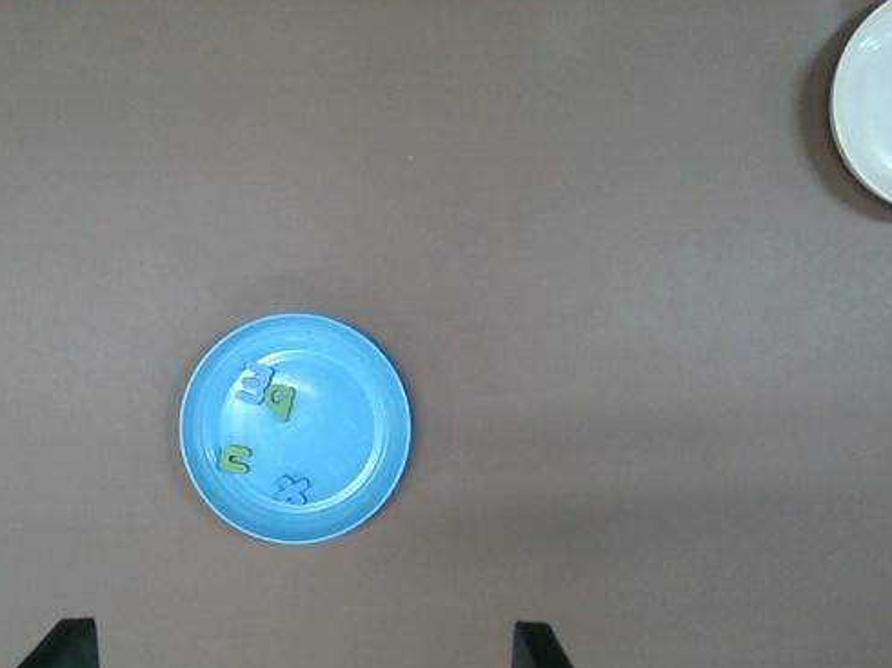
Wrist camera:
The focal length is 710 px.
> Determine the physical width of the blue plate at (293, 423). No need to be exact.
Maybe 0.20 meters.
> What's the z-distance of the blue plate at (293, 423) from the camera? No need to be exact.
Close to 0.63 meters.
